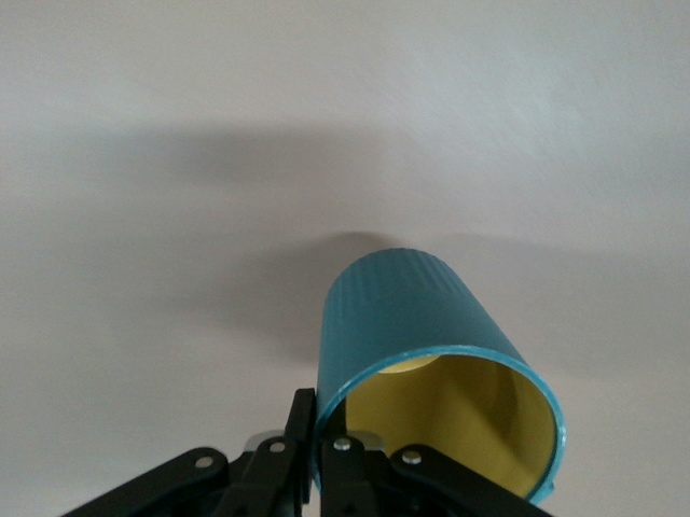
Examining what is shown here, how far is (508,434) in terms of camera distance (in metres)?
0.169

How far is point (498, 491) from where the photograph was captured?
0.095 metres

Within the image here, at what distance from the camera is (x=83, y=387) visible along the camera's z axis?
29.5 cm

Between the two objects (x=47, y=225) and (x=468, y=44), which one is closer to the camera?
(x=468, y=44)

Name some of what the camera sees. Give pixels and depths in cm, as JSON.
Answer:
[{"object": "cup", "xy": [404, 307], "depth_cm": 15.6}]

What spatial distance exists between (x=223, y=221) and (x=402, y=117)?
0.122 m

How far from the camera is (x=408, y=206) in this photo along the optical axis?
24.7 centimetres

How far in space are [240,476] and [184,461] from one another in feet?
0.050

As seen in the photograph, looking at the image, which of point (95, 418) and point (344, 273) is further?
point (95, 418)

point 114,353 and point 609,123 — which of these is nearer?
point 609,123

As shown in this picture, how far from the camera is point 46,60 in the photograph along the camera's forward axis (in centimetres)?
23.2

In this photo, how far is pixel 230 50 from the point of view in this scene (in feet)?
0.741

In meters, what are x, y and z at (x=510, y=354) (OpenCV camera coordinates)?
(0.051, 0.029, 0.129)

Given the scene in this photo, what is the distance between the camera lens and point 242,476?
0.330 feet

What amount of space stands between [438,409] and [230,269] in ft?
0.488

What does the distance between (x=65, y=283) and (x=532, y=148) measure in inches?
11.92

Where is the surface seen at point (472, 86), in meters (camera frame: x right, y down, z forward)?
(0.068, -0.095, 0.226)

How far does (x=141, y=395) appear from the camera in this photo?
0.968ft
